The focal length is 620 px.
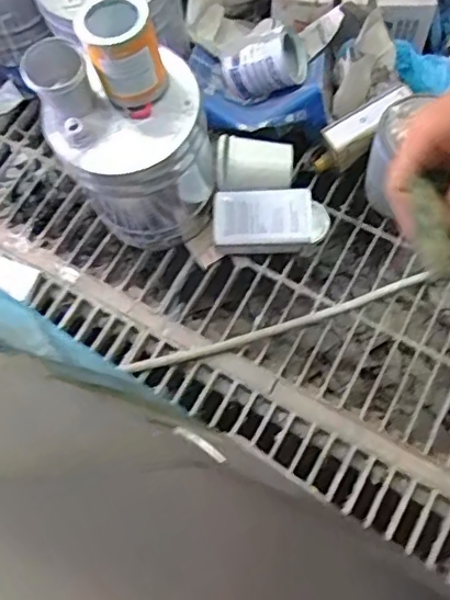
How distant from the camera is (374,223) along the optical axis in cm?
121.1

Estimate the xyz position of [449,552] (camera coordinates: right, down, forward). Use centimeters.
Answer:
(37.4, 42.0, 103.8)

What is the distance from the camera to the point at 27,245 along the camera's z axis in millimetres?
1256

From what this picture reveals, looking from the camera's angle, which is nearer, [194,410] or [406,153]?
[406,153]

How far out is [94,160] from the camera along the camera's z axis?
3.082 ft

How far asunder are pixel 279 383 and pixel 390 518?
296 mm

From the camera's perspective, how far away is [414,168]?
0.390m

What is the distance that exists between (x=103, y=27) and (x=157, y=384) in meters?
0.611

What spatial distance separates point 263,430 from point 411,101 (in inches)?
24.89

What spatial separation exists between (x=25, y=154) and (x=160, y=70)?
0.513 metres

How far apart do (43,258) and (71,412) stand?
103.5cm

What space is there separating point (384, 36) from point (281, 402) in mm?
705

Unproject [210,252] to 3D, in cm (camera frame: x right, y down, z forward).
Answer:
(-2.8, -9.0, 119.3)

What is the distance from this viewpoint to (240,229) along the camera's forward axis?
1.159 meters

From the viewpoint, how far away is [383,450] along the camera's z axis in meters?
1.098

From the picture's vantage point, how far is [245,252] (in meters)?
1.190

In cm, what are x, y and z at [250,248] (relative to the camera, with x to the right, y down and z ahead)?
(4.9, -9.8, 118.2)

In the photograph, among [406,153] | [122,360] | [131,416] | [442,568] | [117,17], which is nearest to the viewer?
[131,416]

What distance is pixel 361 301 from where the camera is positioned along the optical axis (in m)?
1.156

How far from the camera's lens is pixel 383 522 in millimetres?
1071

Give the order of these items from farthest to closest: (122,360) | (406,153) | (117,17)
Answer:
(122,360), (117,17), (406,153)

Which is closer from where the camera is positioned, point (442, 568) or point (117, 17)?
point (117, 17)
